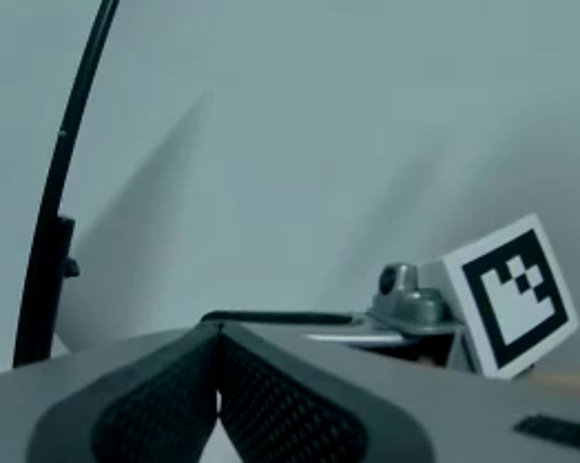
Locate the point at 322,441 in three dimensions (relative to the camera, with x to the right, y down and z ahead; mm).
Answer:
(8, 47, 73)

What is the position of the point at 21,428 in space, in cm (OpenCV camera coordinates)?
(-4.5, 3.9, 4.6)

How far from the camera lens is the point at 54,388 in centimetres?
6.1

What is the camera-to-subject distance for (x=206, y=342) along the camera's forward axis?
0.340ft

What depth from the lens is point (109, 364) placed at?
0.077 meters

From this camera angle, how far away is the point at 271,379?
8.8cm

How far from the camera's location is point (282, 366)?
3.42 inches

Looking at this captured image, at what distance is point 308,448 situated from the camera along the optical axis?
76mm

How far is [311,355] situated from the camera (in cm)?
9.5

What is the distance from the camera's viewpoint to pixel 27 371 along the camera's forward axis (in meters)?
0.065

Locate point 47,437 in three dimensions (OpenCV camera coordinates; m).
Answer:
(-0.039, 0.039, 0.047)

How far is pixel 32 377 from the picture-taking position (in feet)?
0.206
